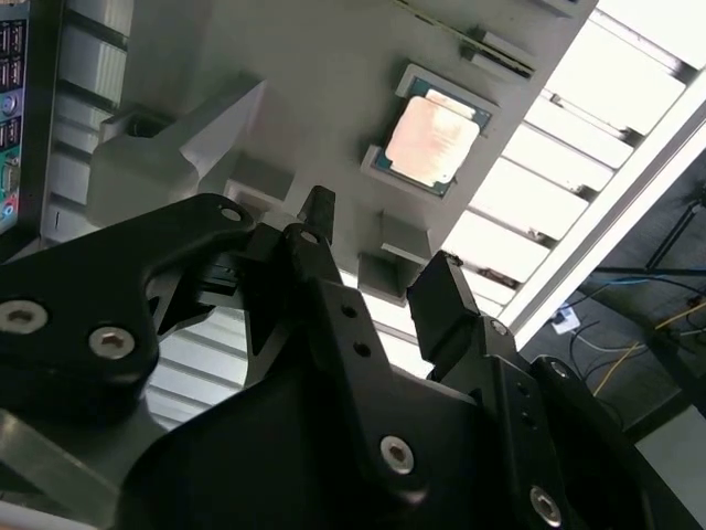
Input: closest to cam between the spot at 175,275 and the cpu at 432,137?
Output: The closer one is the spot at 175,275.
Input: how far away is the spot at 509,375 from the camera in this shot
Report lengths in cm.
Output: The camera is 9.5 cm from the spot at 509,375.
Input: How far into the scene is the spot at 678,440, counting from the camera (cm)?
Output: The spot at 678,440 sits about 152.7 cm away.
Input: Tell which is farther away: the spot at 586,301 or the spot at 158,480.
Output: The spot at 586,301 is further.
